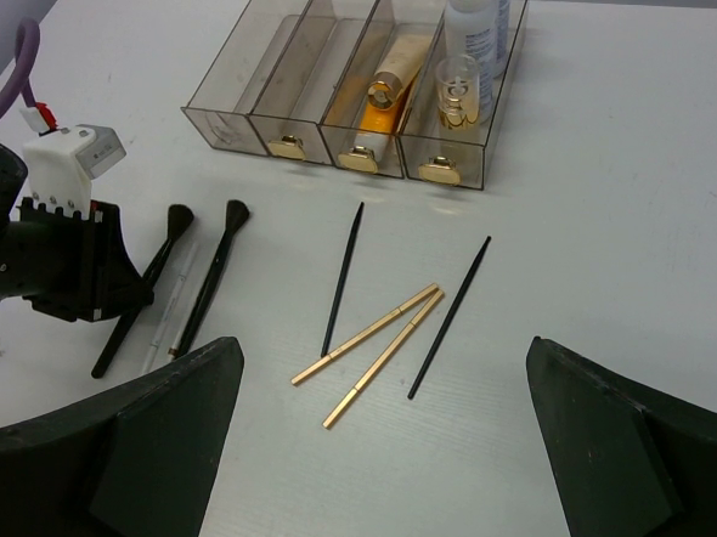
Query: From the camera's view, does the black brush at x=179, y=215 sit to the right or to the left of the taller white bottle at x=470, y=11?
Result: Left.
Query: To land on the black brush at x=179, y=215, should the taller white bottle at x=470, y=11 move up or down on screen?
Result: Down.
